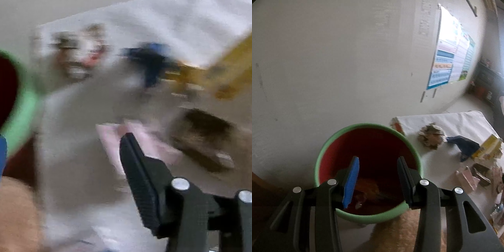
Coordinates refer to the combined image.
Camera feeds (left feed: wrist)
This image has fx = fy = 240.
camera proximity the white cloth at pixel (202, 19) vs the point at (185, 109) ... the point at (185, 109)
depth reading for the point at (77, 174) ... 26.8 cm
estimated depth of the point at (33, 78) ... 31.1 cm
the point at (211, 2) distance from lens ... 37.9 cm
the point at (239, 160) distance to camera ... 25.7 cm
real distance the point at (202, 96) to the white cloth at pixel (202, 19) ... 17.0 cm
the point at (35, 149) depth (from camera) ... 28.6 cm
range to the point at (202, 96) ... 27.5 cm
